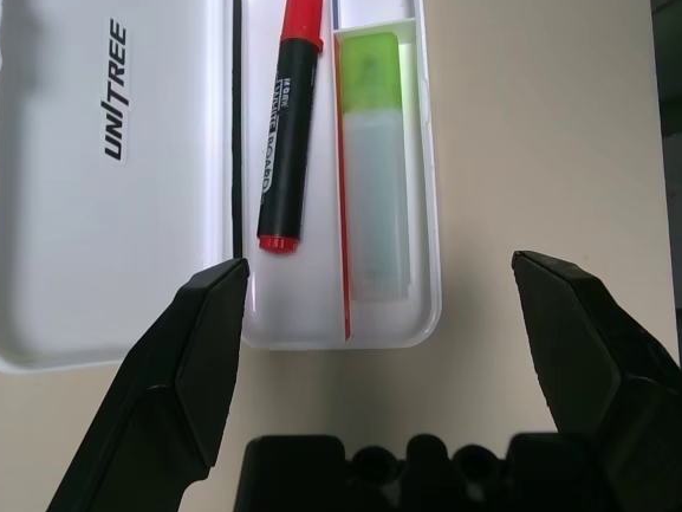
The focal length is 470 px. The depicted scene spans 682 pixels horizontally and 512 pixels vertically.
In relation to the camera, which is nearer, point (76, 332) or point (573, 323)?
point (573, 323)

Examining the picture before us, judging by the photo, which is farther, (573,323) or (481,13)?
(481,13)

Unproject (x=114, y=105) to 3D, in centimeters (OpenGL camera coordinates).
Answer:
(-8.0, 5.3, -16.3)

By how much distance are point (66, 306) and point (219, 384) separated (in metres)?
0.076

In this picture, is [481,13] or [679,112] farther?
[679,112]

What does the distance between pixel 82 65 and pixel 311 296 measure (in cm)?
11.4

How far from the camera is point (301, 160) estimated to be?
0.193 meters

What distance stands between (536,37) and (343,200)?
0.108 metres

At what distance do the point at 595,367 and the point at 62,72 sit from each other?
0.169m

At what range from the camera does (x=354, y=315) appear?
0.187m

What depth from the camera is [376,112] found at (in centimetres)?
19.1

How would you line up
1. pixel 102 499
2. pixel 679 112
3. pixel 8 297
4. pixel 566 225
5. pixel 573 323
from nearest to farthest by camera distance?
pixel 102 499, pixel 573 323, pixel 8 297, pixel 566 225, pixel 679 112

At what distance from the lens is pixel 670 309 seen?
171mm

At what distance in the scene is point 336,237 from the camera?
19.2 centimetres

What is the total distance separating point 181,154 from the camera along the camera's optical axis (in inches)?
7.30

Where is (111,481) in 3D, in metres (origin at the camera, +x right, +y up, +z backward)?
(-0.033, -0.032, -0.067)

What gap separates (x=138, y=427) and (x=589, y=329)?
7.8 centimetres

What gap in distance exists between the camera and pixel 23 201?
138 millimetres

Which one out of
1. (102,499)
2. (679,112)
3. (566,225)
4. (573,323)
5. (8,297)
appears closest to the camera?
(102,499)

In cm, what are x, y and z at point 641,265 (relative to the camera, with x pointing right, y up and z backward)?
(11.4, -0.4, -17.5)

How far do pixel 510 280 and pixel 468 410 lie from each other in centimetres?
5.3

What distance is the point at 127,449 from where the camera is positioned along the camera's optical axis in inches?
2.79

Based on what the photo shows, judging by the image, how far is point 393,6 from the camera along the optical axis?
20.6 cm
